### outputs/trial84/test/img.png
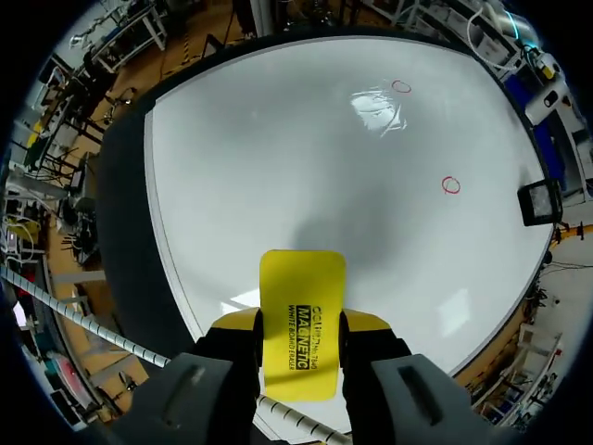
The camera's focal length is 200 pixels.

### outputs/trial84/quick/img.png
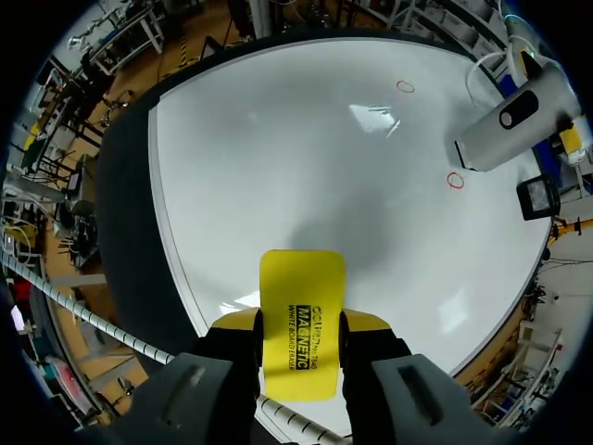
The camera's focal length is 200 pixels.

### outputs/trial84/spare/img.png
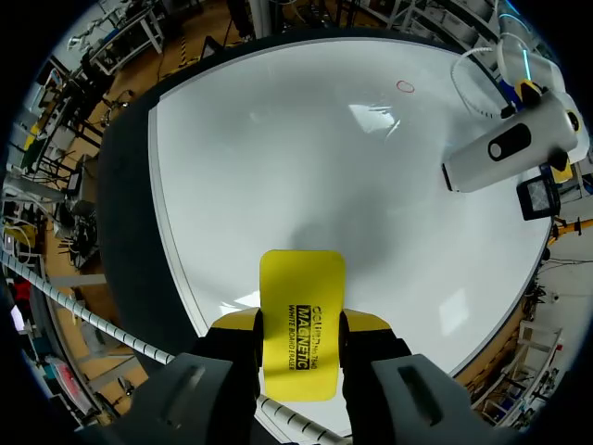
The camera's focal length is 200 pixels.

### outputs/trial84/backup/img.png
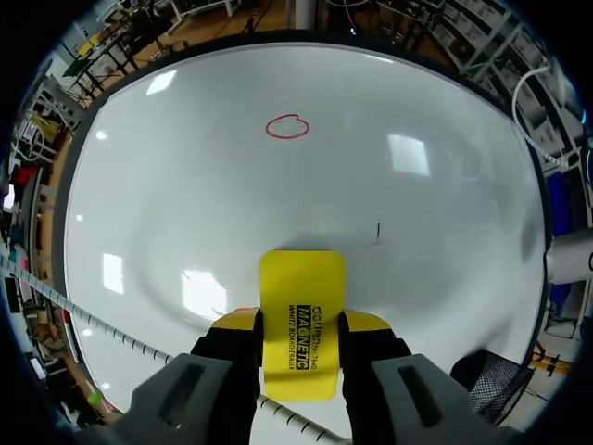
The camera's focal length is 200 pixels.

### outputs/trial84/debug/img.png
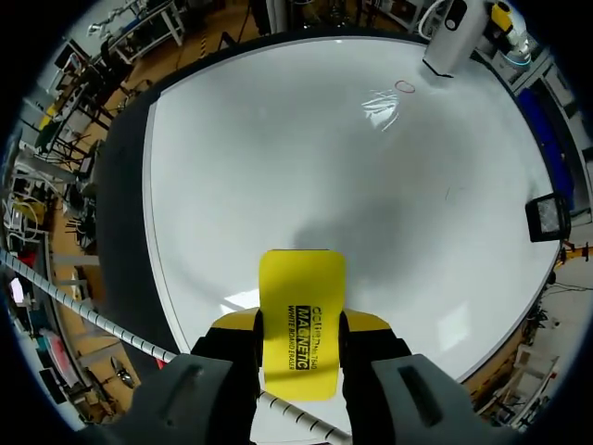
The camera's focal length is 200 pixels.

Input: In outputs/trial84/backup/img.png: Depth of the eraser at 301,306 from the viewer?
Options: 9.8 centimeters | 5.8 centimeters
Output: 9.8 centimeters
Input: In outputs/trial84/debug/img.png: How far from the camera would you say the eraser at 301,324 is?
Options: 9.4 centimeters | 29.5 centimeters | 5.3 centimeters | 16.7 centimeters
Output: 9.4 centimeters
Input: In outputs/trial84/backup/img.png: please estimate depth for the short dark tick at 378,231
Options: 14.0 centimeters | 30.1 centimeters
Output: 14.0 centimeters
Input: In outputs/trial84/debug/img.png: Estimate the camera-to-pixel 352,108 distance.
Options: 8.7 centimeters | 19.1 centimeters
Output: 19.1 centimeters
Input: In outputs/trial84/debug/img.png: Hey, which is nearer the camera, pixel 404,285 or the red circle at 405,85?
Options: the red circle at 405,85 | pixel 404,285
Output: pixel 404,285
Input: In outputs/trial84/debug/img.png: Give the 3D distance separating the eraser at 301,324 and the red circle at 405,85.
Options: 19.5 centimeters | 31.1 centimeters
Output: 31.1 centimeters
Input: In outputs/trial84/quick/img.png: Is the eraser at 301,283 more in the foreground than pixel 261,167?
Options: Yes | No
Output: Yes
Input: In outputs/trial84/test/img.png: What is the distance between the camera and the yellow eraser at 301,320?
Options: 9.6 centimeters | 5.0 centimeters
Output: 9.6 centimeters
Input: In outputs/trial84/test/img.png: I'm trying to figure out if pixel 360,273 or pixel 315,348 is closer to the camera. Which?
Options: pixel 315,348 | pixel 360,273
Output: pixel 315,348
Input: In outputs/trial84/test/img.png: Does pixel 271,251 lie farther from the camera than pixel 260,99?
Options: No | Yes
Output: No
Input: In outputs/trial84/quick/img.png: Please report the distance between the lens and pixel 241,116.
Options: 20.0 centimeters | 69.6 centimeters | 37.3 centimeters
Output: 20.0 centimeters
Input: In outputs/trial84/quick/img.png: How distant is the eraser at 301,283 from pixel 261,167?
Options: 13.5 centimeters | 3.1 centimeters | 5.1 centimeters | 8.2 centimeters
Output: 13.5 centimeters
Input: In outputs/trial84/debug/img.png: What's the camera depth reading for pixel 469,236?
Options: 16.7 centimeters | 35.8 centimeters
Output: 16.7 centimeters
